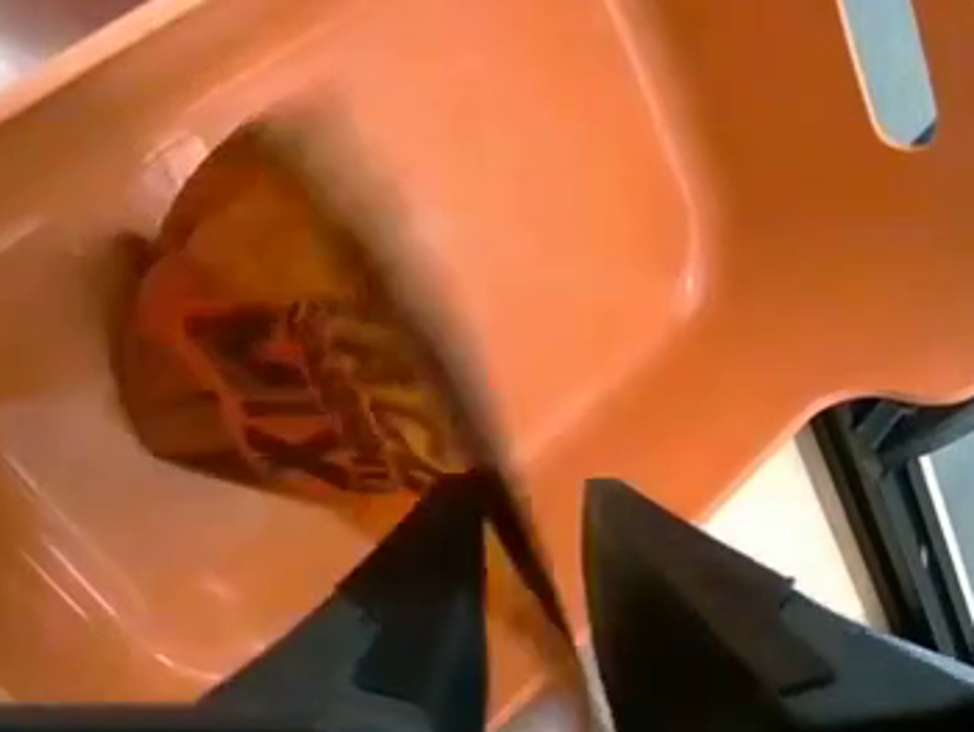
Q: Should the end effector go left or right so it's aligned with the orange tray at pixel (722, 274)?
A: Measured against the claw, the orange tray at pixel (722, 274) lies right.
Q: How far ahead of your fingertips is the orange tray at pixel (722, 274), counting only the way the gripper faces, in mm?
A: The forward distance from the fingertips along the approach axis to the orange tray at pixel (722, 274) is 122 mm.
